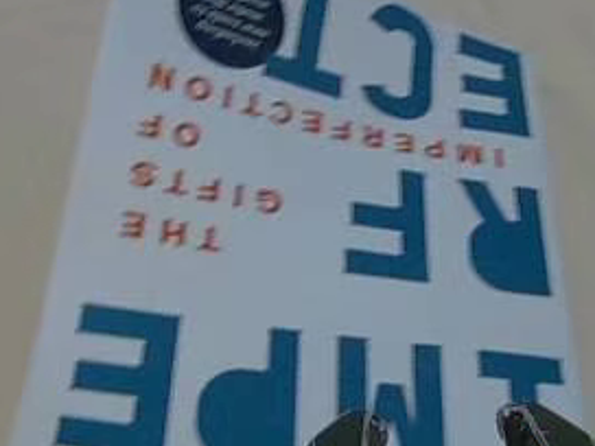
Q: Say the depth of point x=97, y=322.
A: Around 22.7 centimetres
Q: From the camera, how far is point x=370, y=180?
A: Around 27.1 centimetres
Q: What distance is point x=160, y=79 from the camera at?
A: Around 26.4 centimetres
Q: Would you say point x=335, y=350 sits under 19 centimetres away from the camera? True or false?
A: False
